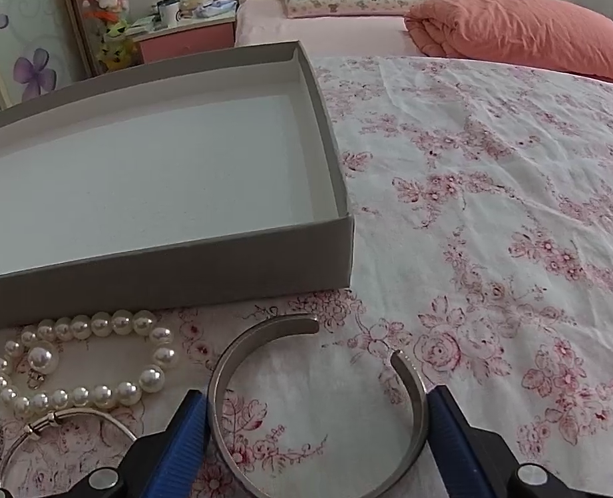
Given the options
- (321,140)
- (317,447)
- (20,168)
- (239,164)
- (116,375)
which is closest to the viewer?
(317,447)

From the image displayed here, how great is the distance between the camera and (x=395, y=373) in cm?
13.0

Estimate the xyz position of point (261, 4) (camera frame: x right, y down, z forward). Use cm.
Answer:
(-21.2, -112.7, 164.5)

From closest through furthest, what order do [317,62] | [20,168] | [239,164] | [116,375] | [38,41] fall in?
[116,375] → [239,164] → [20,168] → [317,62] → [38,41]

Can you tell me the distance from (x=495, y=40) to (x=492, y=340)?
3.333 feet

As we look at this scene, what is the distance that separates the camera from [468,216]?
0.183 m

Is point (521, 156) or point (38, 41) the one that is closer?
point (521, 156)

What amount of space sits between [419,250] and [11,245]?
0.708 ft

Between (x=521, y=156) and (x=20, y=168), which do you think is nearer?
(x=521, y=156)

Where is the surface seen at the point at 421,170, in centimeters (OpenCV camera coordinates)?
(6.0, -4.2, 20.9)

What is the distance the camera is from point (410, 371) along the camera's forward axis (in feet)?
0.404

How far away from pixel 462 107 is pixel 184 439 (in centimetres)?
26.4

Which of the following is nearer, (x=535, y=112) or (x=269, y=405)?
(x=269, y=405)

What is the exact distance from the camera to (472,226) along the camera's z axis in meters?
0.178

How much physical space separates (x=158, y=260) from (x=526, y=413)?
0.435 feet

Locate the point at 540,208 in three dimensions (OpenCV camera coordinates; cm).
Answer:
(11.8, -2.3, 18.5)

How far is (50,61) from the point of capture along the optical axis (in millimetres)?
1517

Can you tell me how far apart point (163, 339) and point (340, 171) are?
8.9 cm

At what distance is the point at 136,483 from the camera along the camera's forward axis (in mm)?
67

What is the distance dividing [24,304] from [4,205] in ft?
0.422

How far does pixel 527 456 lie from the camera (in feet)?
0.339

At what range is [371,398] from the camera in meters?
0.123

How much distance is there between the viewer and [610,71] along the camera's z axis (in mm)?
864
